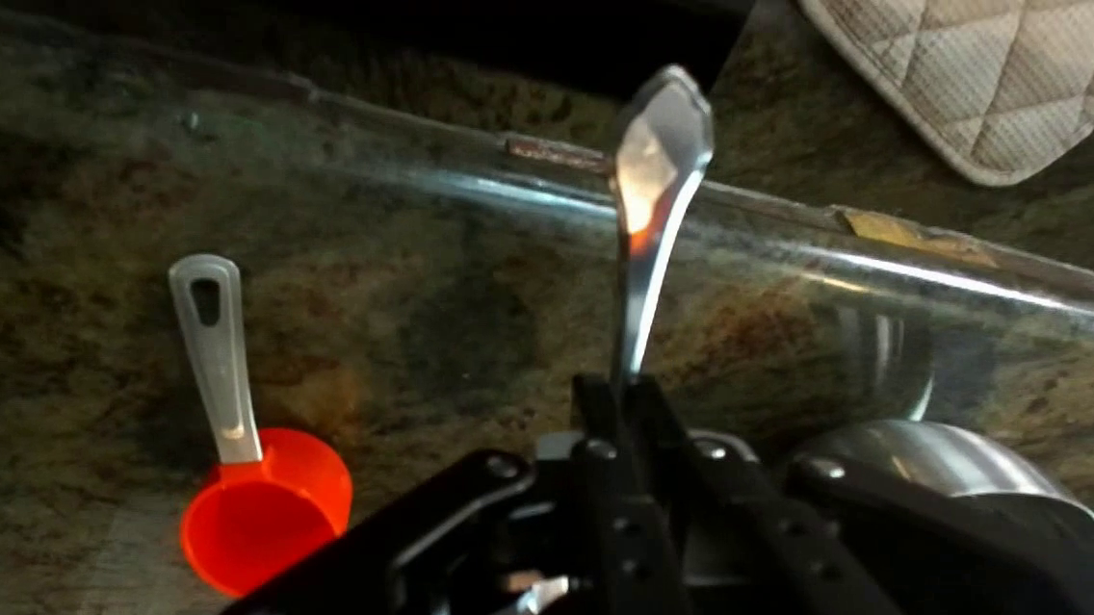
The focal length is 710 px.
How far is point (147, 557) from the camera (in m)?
0.307
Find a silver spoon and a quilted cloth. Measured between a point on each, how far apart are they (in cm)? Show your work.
Silver spoon: pixel (664, 152), depth ≈ 13.9 cm
Quilted cloth: pixel (976, 64), depth ≈ 34.6 cm
Gap in the image plane ≈ 22.9 cm
Depth gap = 34.6 − 13.9 = 20.7 cm
Straight-line distance = √(gap in the image plane² + depth gap²) = √(22.9² + 20.7²) = 30.9 cm
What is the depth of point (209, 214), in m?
0.197
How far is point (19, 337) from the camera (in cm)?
22.1
